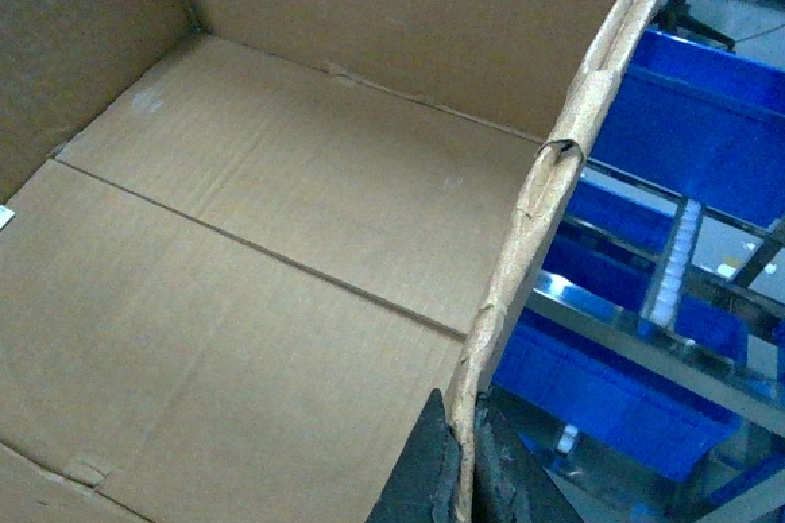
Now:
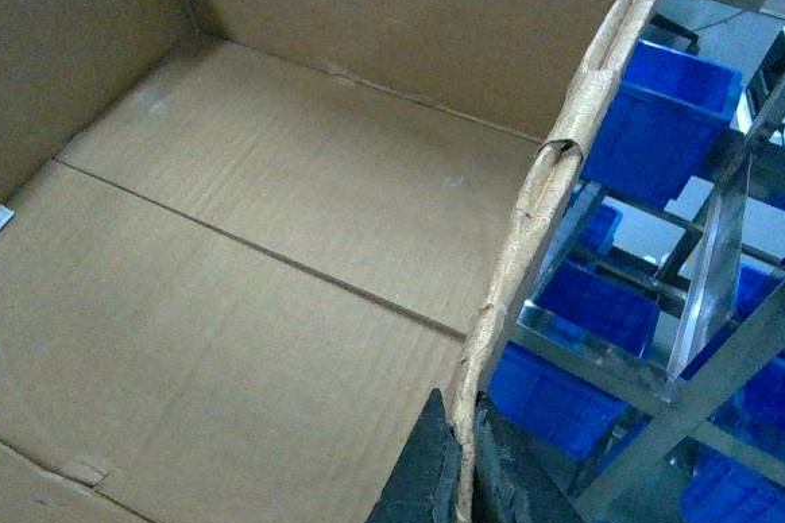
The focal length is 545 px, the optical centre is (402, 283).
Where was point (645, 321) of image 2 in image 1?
[733, 341]
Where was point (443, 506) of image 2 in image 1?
on the gripper
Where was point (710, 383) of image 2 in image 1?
out of view
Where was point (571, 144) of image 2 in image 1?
on the gripper
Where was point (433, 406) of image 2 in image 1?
on the gripper
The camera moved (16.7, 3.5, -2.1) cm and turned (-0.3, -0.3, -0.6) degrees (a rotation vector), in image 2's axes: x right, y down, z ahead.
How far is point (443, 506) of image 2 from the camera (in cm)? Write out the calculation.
Match in image 1: it moves with the camera, so can't triangulate
Depth by eye ≈ 7.0 cm
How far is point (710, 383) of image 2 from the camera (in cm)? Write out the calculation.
Match in image 1: out of view, so can't triangulate
Depth by eye ≈ 54.3 cm
